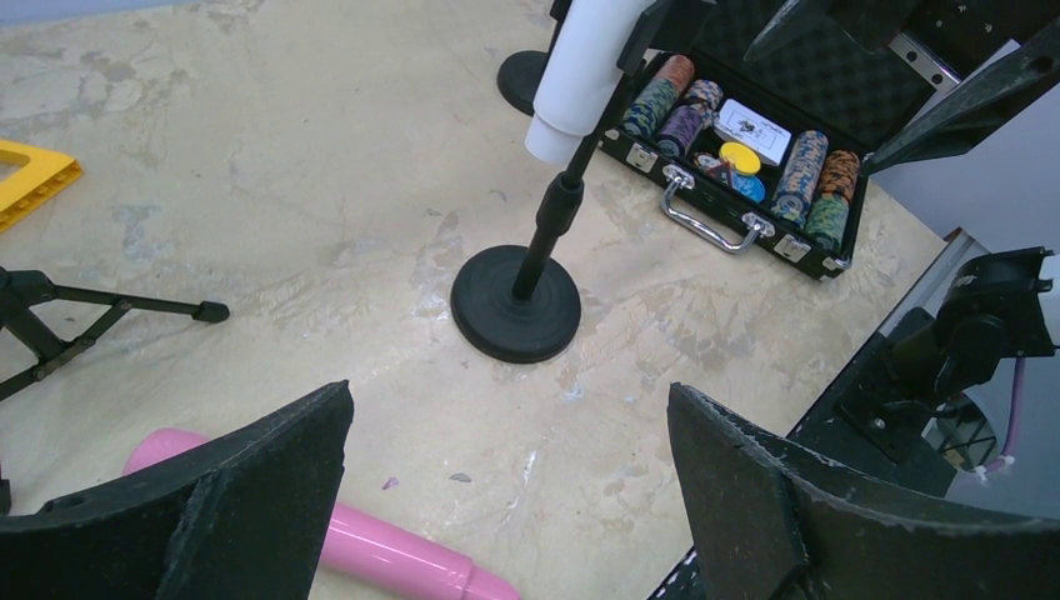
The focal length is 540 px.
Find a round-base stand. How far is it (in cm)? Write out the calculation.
Position in the image: (520, 330)
Endpoints: (457, 278), (575, 332)
Size in pixels = √((575 - 457)² + (332 - 278)²) = 130 px
Physical size ≈ 10.7 cm
Distance = focal length × physical size / size in pixels = 540 × 10.7 / 130 = 44.4 cm
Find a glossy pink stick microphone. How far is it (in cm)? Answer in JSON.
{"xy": [373, 550], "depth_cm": 30.5}
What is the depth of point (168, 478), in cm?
8.2
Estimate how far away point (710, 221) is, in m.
0.58
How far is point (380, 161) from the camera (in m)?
0.51
